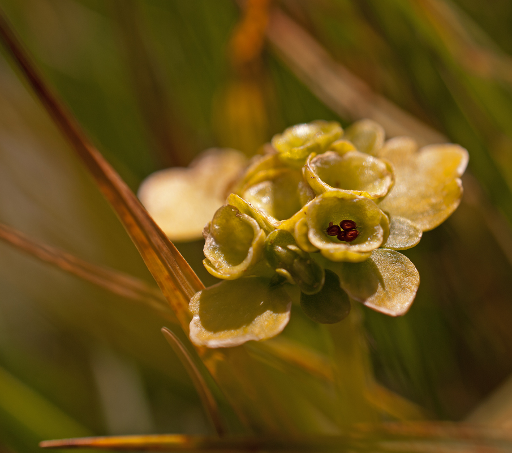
The z-distance from the camera to pixel (338, 165) is 4.0 centimetres.
The range from the camera to the chrysosplenium peltatum specimen is 3.7 centimetres.
In the real scene, the green leaf at (239, 312) and the chrysosplenium peltatum specimen at (323, 229) are separated by 0.6 centimetres, point to point.
The Euclidean distance from pixel (214, 185) to pixel (314, 274) measures 1.7 centimetres.
Measured point to point, pixel (338, 165) and pixel (291, 243) are 0.6 centimetres apart.
